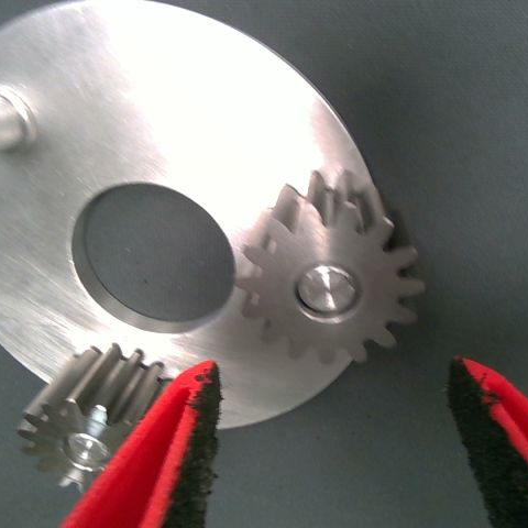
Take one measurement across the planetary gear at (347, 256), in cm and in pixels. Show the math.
Actual size: about 4.3 cm
Edge pixels: (289, 346), (381, 204)
Apparent size = sqrt((381 - 289)^2 + (346 - 204)^2) = 169 px
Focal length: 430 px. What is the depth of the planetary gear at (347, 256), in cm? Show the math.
Distance from the camera = focal length * actual size / apparent size = 430 * 4.3 / 169 = 10.9 cm
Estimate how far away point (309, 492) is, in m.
0.178
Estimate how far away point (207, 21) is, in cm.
9.7
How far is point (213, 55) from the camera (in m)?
0.100
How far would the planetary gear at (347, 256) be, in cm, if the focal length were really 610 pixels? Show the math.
Distance from the camera = focal length * actual size / apparent size = 610 * 4.3 / 169 = 15.5 cm
